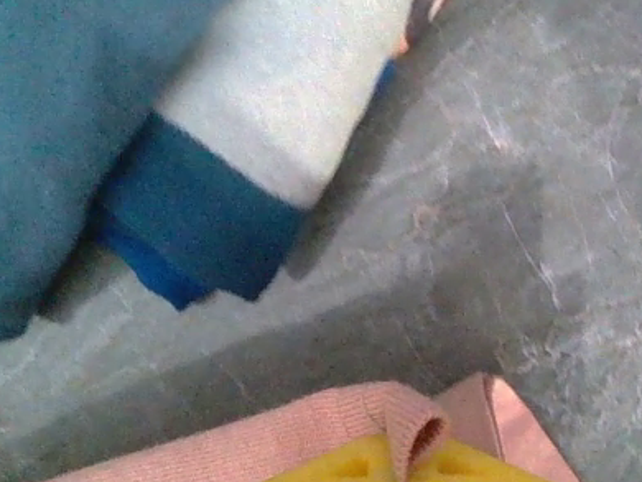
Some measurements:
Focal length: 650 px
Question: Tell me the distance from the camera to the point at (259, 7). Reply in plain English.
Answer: Roughly 127mm from the viewpoint.

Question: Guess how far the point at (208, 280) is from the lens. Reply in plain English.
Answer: Somewhere near 157mm.

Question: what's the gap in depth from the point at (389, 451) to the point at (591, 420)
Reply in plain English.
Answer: It's 79mm farther away.

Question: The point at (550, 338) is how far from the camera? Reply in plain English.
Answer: 165mm, roughly.

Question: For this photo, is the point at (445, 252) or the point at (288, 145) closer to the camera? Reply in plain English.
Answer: The point at (288, 145) is the nearer one.

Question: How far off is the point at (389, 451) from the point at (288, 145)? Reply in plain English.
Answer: About 76mm, straight-line.

